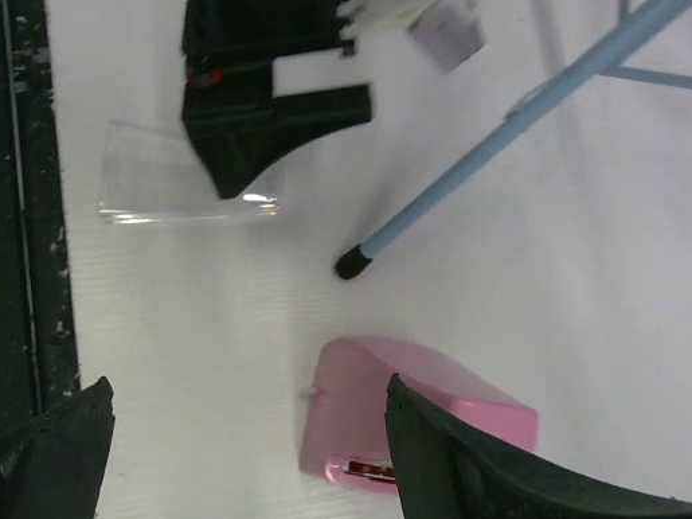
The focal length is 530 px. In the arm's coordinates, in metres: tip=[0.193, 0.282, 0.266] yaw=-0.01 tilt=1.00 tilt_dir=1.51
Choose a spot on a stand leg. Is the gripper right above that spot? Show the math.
Stand leg: pixel (640, 26)
Spot straight below the gripper: (233, 395)
Offset right in the image ≈ 0.210 m
Offset up in the image ≈ 0.189 m
Image right, in the arm's axes = (cos(yaw), sin(yaw)) = (cos(-0.01), sin(-0.01)) = (1.000, -0.010)
Image up, in the arm's axes = (-sin(yaw), cos(yaw)) = (0.010, 1.000)
Move = offset right × image right + offset up × image up = 0.210 × (1.000, -0.010) + 0.189 × (0.010, 1.000) = (0.212, 0.187) m
New position = tip + move = (0.193, 0.282) + (0.212, 0.187) = (0.405, 0.469) m
Distance to move = √(0.212² + 0.187²) = 0.283 m
Lined up (within 0.02 m)? 0.283 ≥ 0.02, so no
